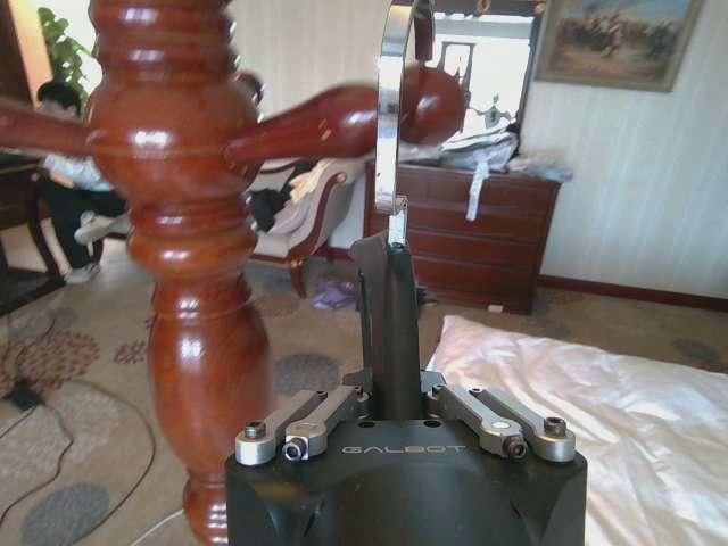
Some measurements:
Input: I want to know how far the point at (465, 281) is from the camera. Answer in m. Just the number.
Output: 2.98
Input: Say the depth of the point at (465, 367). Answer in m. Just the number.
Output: 1.30
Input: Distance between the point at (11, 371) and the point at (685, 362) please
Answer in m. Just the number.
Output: 3.53
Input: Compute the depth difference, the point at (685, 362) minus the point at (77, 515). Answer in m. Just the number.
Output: 1.06
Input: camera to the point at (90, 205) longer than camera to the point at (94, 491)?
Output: yes
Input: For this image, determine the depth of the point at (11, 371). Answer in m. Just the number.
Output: 2.11
